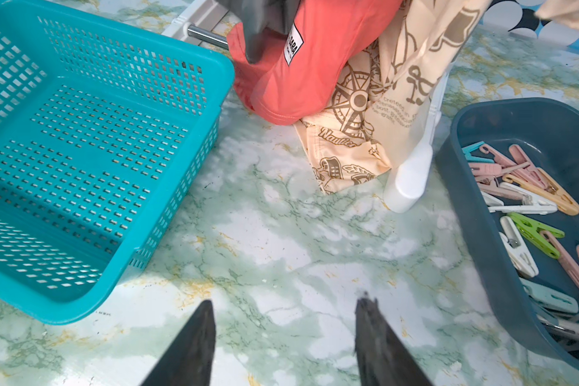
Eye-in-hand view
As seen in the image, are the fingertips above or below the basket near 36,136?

Below.

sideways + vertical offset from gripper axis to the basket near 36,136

Left 33.1 centimeters, down 6.5 centimeters.

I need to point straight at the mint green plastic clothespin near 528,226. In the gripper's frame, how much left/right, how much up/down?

Right 27.7 centimeters, down 12.2 centimeters.

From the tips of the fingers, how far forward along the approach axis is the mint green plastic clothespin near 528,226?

18.9 centimeters.

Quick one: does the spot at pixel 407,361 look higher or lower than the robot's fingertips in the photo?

Lower.

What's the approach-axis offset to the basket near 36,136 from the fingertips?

28.9 centimeters.

